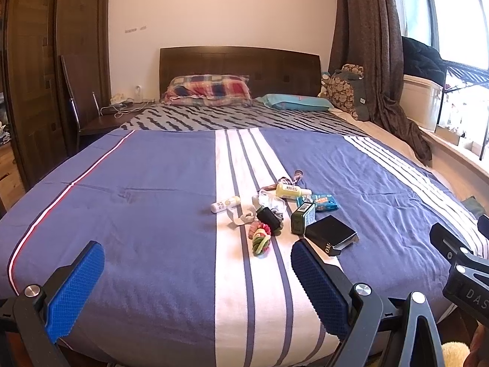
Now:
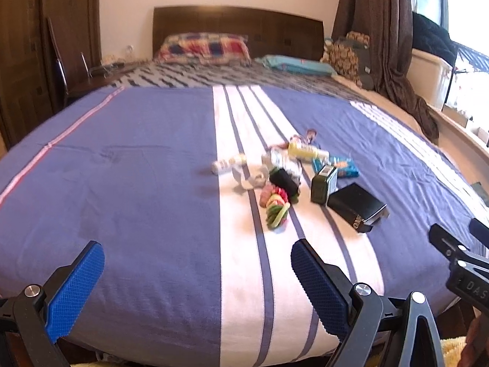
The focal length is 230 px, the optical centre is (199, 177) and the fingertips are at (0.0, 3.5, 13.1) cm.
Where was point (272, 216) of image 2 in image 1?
[256, 245]
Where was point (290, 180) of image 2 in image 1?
[273, 217]
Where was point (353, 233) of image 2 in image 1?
[325, 257]
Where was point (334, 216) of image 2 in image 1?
[310, 243]
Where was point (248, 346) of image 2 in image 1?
[237, 343]
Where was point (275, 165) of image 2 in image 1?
[261, 205]
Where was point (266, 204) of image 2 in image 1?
[253, 236]
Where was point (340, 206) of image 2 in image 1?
[315, 235]
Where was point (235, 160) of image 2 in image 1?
[230, 202]
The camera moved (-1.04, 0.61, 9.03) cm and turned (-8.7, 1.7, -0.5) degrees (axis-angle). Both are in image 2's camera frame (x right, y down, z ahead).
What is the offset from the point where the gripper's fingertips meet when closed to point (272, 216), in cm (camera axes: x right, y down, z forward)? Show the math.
Same point in image 1: (256, 245)
Lens distortion: small
Without the rotation = (256, 245) rotated by (8.7, -1.7, 0.5) degrees = (247, 209)
Parallax in x = 247 − 272 = -25 px
Pixels from centre = 247 − 199 = 48 px
Depth = (focal length × move right − pixels from centre × move ahead) ÷ parallax = (230 × (-1.04) − 48 × 9.03) ÷ (-25) = (-239.2 − 433.44) ÷ (-25) = -672.64 ÷ (-25) = 26.9 cm
Right of the camera ≈ 8.9 cm
Down from the camera ≈ 4.7 cm
From the fingertips = (right, down, depth) − fingertips = (8.9, 4.7, 26.9) − (0.0, 3.5, 13.1) = (8.9, 1.2, 13.8) cm
Would closing now pinch that exact spot? no
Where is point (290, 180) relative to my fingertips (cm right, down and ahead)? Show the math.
Same point in image 1: (273, 217)
Lens distortion: small
Without the rotation = (273, 217) rotated by (8.7, -1.7, 0.5) degrees = (264, 182)
Parallax in x = 264 − 290 = -26 px
Pixels from centre = 264 − 199 = 65 px
Depth = (focal length × move right − pixels from centre × move ahead) ÷ parallax = (230 × (-1.04) − 65 × 9.03) ÷ (-26) = (-239.2 − 586.95) ÷ (-26) = -826.15 ÷ (-26) = 31.8 cm
Right of the camera ≈ 13.2 cm
Down from the camera ≈ 0.3 cm
From the fingertips = (right, down, depth) − fingertips = (13.2, 0.3, 31.8) − (0.0, 3.5, 13.1) = (13.2, -3.2, 18.7) cm
Would closing now pinch that exact spot? no
